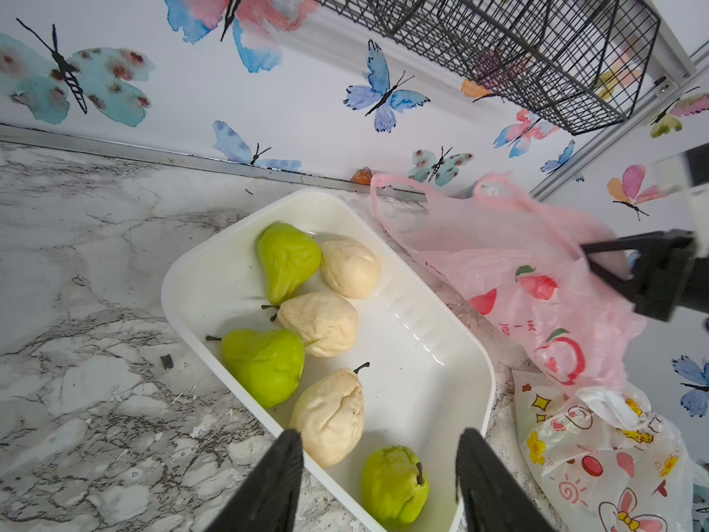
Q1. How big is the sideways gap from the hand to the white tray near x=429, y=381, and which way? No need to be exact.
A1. 77mm to the right

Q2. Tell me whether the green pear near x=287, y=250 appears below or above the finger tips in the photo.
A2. above

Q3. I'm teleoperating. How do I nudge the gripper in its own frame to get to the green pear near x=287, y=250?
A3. 99mm to the left; 45mm down; 249mm forward

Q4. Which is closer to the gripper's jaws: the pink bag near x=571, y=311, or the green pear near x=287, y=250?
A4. the green pear

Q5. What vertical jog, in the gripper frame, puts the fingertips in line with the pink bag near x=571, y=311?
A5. 105mm down

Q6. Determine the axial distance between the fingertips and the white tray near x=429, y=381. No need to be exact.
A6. about 251mm

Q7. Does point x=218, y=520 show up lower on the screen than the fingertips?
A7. yes

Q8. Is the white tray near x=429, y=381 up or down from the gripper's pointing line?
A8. down

